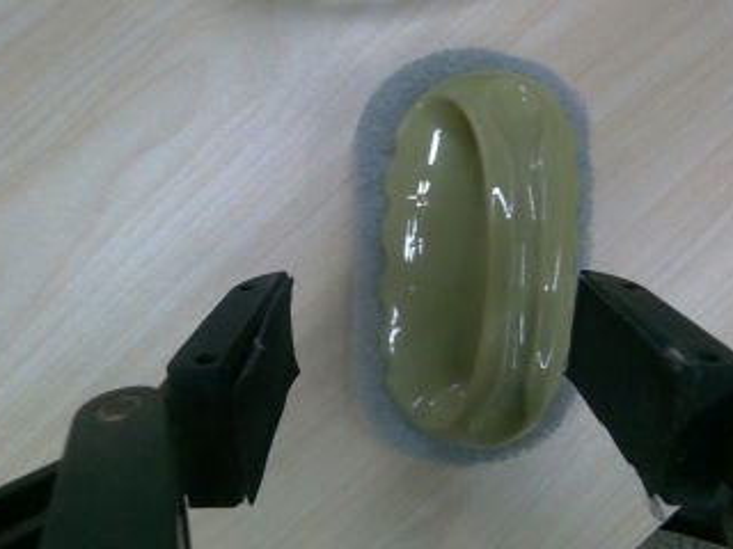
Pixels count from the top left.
In image terms, the vertical direction the sponge must move to reach the glossy yellow-green handle is up.
To bring the glossy yellow-green handle to the horizontal middle of the image, push it to the left.
